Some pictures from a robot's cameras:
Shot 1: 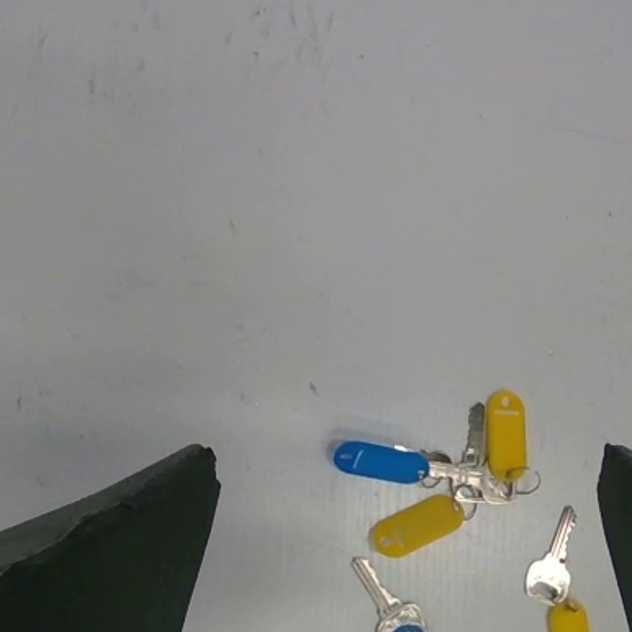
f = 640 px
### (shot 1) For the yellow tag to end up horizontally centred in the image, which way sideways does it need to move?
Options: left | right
left

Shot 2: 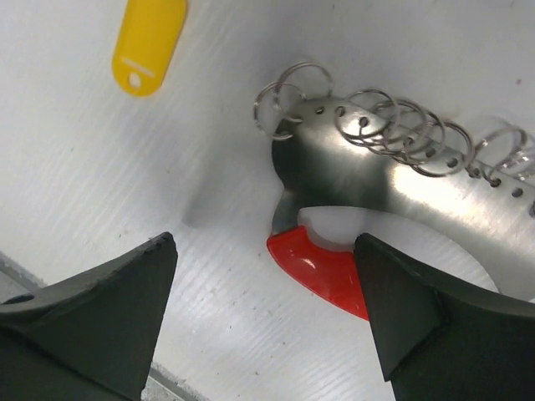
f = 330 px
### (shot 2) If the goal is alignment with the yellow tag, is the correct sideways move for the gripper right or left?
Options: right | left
left

